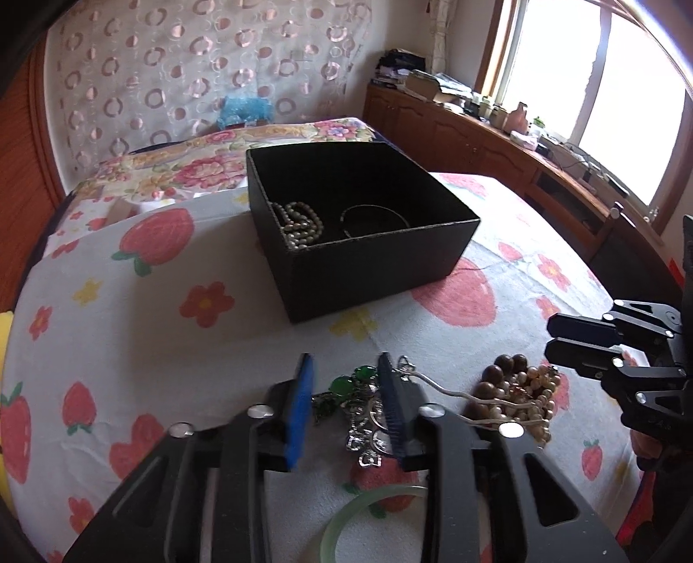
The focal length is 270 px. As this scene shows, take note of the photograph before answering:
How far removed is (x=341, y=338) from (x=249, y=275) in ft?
0.24

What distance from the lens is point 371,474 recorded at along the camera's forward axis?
0.10 meters

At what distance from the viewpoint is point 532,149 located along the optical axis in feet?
3.22

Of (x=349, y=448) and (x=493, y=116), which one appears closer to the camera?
(x=349, y=448)

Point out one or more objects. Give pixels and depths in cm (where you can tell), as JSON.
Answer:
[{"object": "pearl strand", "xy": [299, 225]}, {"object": "silver hairpins", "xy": [368, 427], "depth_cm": 11.4}]

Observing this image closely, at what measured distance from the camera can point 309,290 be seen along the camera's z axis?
132 millimetres

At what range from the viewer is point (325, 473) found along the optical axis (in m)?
0.10

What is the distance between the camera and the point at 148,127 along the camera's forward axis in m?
1.15

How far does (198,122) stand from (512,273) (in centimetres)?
201.8

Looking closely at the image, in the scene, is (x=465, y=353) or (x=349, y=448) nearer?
(x=349, y=448)

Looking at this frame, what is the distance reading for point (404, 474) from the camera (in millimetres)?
107

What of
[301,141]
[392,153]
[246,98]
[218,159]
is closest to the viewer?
[392,153]

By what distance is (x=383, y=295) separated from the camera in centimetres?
17.0

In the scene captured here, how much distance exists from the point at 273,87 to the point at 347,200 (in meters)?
1.89

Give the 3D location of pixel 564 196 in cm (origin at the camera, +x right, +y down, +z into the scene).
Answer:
(102.8, -46.1, 87.5)

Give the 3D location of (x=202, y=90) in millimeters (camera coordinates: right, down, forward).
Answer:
(-958, -1364, 1186)

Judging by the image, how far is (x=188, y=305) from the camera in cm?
14.7

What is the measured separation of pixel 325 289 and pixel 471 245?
0.544 feet
